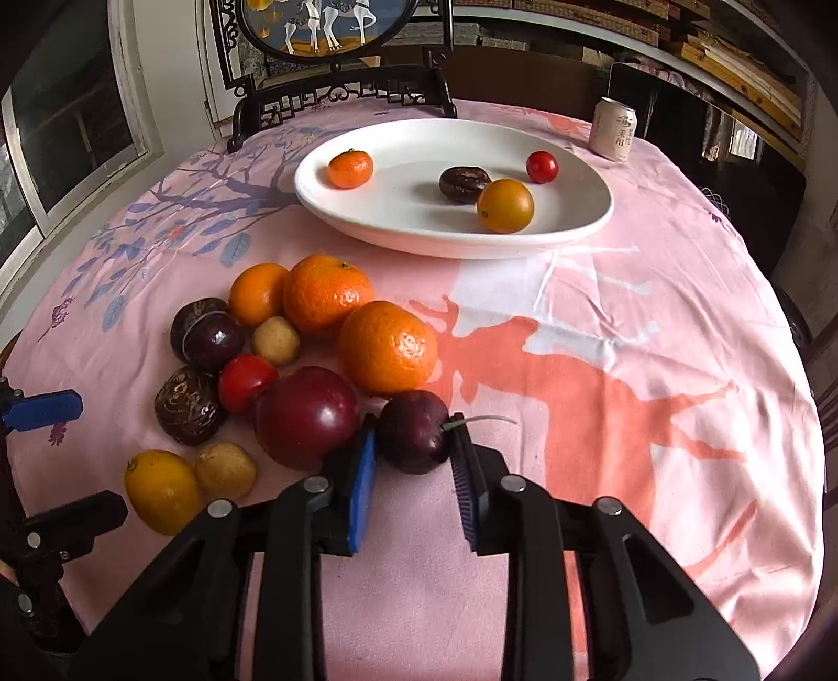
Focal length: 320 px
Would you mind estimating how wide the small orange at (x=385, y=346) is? approximately 1.5 inches
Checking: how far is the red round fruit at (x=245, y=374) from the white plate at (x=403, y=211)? approximately 6.3 inches
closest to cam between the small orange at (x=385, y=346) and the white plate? the small orange
